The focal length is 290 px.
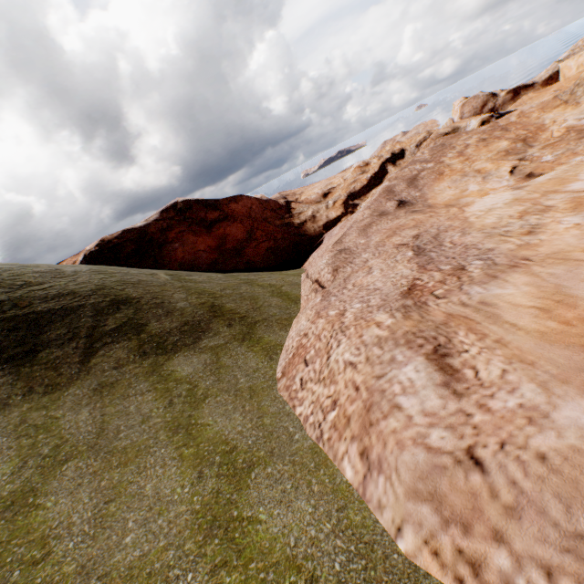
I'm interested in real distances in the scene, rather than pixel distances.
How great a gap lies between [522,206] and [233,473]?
1175 centimetres

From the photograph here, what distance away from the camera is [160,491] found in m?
5.40

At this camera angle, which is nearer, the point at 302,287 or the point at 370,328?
the point at 370,328

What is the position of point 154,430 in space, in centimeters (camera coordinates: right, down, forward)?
(-335, 337, 711)

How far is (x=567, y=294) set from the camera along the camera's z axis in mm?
5883

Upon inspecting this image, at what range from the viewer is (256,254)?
90.0ft

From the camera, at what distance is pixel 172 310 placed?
12.6 m

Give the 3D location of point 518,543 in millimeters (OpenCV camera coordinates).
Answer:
(2375, 2633, 3059)

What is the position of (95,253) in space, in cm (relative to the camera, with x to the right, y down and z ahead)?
(-1428, -282, 2120)

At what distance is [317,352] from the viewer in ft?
25.1

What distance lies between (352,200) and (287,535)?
3438cm

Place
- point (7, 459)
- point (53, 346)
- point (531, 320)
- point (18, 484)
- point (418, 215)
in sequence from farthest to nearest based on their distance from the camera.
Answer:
point (418, 215) → point (53, 346) → point (7, 459) → point (18, 484) → point (531, 320)

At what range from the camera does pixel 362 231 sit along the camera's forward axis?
52.5 feet

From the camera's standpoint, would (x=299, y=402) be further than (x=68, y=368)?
No

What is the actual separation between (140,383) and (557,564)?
31.0ft

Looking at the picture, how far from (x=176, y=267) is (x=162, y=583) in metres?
21.6

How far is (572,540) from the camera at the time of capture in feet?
9.44

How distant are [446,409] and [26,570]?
6.82m

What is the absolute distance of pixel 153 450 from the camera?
650 centimetres

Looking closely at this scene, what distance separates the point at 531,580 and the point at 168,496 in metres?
5.21

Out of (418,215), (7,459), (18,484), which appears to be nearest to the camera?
(18,484)

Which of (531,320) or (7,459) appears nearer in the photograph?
(531,320)

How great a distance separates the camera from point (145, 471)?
235 inches
